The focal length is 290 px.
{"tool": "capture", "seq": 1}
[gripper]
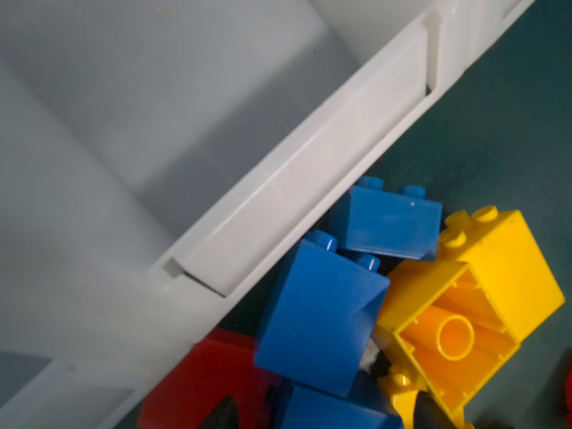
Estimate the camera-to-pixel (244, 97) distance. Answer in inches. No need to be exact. 5 inches.
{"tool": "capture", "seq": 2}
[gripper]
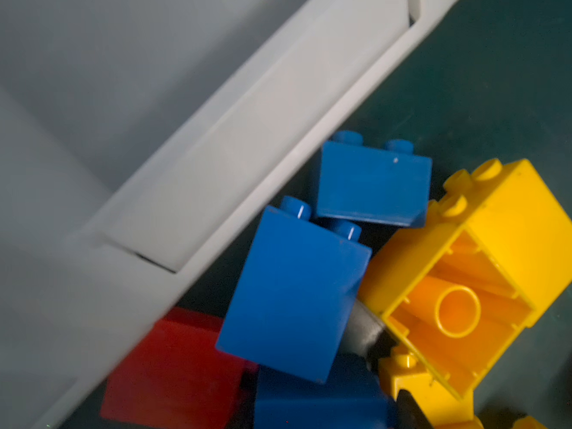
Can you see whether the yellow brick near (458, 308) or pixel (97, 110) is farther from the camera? Pixel (97, 110).
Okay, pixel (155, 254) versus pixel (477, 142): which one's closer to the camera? Pixel (155, 254).
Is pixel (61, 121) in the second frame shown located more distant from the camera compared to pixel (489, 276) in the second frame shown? Yes.
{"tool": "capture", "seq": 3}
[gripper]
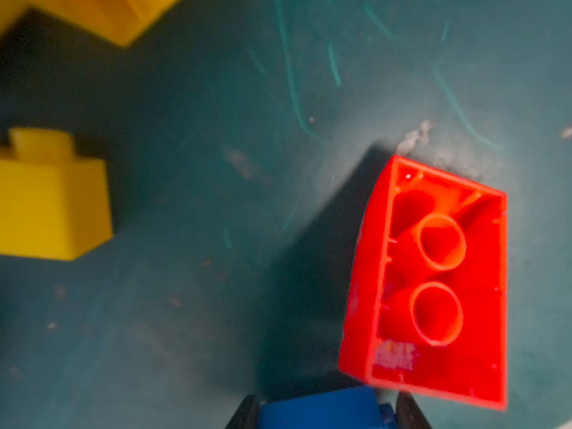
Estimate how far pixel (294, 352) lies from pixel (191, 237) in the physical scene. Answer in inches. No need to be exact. 2 inches.
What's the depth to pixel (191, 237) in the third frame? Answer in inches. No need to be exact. 3 inches.
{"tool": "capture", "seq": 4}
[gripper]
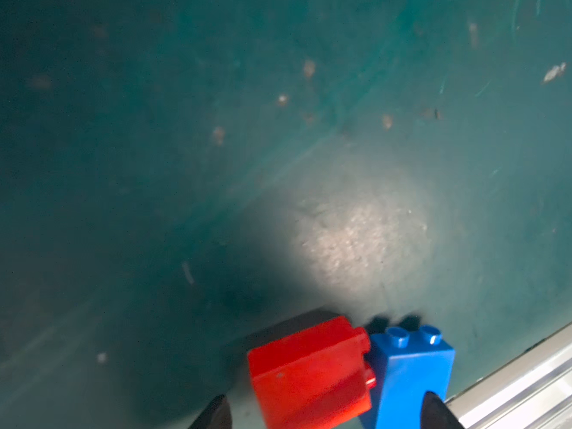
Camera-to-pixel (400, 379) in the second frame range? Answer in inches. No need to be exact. 4 inches.
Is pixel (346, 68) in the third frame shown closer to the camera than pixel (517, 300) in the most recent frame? Yes.
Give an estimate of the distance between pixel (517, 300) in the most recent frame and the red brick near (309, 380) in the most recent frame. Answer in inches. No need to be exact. 4 inches.
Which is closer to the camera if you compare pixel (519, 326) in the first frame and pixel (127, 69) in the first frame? Pixel (519, 326) in the first frame.
